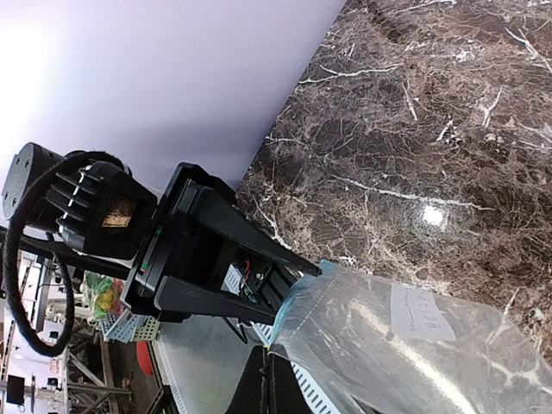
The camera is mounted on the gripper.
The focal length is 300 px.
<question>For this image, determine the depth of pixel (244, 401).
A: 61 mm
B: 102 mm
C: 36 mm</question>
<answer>A: 61 mm</answer>
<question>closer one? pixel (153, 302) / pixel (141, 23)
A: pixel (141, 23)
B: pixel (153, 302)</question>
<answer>B: pixel (153, 302)</answer>
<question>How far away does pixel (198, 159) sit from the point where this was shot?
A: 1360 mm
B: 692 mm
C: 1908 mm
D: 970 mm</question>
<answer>B: 692 mm</answer>
